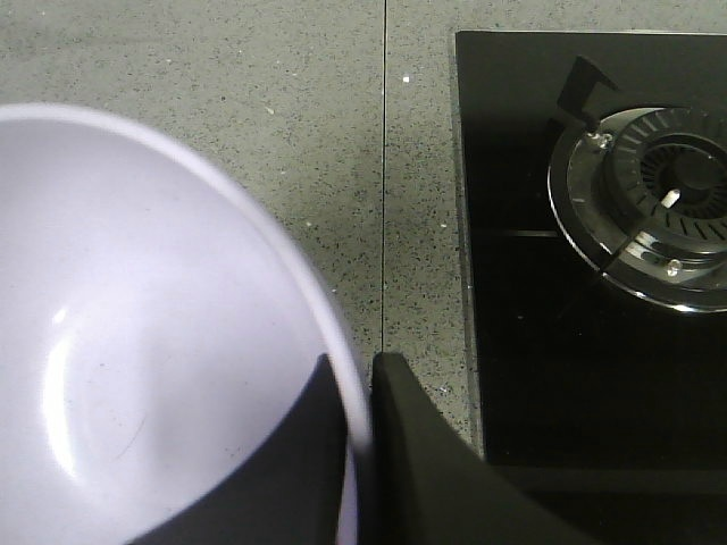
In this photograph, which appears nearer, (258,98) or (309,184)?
(309,184)

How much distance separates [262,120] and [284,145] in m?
0.031

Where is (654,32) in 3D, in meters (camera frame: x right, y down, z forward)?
(0.255, -0.196, 0.494)

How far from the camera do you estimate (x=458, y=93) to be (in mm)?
466

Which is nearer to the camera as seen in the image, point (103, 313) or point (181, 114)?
point (103, 313)

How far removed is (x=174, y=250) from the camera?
0.145m

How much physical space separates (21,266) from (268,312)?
6.8 centimetres

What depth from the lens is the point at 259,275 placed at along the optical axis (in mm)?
139

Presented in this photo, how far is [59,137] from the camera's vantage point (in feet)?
0.401

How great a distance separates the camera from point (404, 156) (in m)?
0.436

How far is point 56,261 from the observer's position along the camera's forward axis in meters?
0.151

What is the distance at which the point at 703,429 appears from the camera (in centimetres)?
33.6

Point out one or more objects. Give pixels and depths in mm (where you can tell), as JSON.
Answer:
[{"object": "gas burner", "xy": [653, 204], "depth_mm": 371}, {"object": "black glass hob", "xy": [591, 260]}]

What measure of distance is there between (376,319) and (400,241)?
0.063 metres

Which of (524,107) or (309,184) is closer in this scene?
(309,184)

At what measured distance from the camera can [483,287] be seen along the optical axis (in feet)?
1.250

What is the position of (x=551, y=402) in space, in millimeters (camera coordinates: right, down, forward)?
(115, 90, 344)

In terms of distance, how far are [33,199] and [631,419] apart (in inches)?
13.12
